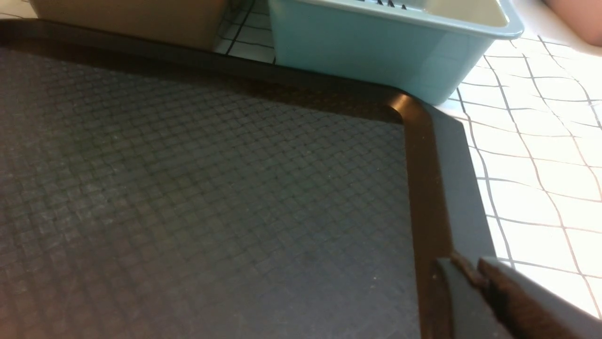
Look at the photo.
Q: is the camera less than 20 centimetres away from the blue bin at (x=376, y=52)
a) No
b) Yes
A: a
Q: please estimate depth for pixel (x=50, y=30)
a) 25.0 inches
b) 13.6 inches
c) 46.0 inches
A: b
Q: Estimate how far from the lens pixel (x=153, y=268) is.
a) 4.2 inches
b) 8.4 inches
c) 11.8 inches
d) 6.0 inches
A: b
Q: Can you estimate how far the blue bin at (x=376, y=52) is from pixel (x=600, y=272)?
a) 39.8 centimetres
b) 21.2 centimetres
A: b
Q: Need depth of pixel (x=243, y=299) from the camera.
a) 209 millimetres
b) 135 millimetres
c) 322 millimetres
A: a
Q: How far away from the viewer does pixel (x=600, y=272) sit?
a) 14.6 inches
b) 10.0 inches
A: b
